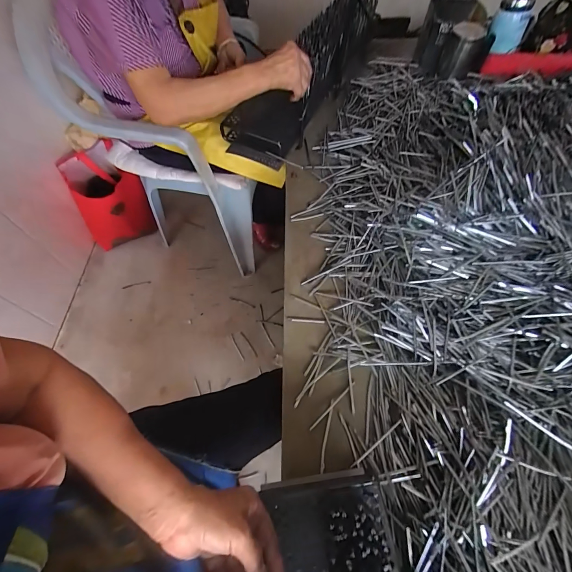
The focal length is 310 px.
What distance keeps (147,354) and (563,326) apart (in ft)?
3.524

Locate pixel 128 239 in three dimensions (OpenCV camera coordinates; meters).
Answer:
(-0.594, -0.173, 1.172)

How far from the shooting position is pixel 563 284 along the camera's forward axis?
52.9cm

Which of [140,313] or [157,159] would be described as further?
[140,313]

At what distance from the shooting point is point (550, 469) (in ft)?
1.307

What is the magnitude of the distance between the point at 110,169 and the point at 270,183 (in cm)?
67.3

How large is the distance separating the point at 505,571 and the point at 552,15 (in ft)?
4.118

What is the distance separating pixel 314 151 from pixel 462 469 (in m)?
0.673

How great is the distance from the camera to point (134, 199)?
1.011 meters

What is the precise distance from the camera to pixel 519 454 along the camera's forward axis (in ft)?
1.336

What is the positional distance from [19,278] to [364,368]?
3.200 ft

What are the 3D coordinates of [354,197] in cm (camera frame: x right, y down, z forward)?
(14.4, -18.6, 65.9)

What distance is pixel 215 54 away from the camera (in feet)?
2.387

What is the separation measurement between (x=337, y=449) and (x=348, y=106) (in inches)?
31.15

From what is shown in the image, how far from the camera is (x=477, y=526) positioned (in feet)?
1.205

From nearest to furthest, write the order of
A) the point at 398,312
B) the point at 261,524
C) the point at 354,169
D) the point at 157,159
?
the point at 261,524, the point at 398,312, the point at 354,169, the point at 157,159

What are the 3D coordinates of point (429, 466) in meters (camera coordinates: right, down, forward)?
(0.194, 0.245, 0.427)

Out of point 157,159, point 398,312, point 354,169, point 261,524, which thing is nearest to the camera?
point 261,524

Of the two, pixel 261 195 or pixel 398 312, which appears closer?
pixel 398 312

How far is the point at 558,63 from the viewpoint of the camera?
84.5cm

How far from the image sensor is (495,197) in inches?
22.73

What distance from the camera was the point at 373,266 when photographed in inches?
23.12

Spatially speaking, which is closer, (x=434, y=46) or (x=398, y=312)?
(x=398, y=312)
